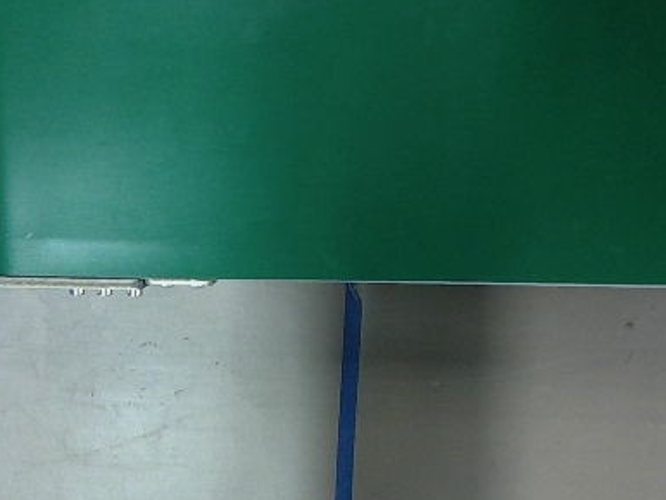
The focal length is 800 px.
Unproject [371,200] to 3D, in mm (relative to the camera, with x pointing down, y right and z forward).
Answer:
(-23, 18, 388)

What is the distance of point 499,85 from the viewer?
38.9cm

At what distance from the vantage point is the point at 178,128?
0.38 meters

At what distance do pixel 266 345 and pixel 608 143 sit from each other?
0.691 ft

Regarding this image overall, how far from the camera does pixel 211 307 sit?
45.7 cm

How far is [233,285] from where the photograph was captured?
1.502 feet

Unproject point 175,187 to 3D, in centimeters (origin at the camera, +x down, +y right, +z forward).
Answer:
(-3.0, -7.6, 38.2)

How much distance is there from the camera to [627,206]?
1.299 ft

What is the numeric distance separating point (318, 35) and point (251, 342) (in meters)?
0.18

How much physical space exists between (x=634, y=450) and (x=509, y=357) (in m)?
0.10

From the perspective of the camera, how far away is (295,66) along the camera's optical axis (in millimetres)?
382

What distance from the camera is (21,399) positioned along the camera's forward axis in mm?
455

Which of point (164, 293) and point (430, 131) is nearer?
point (430, 131)

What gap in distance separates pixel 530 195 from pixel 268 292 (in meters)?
0.16

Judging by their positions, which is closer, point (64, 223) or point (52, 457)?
point (64, 223)

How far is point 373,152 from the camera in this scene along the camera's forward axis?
1.270 ft

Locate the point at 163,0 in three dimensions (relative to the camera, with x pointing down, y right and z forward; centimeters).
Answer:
(-11.5, -7.9, 37.6)

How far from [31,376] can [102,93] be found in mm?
179

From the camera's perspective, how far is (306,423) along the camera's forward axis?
46.6 centimetres

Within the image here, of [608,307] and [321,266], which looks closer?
[321,266]

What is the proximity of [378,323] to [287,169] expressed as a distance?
0.402 ft
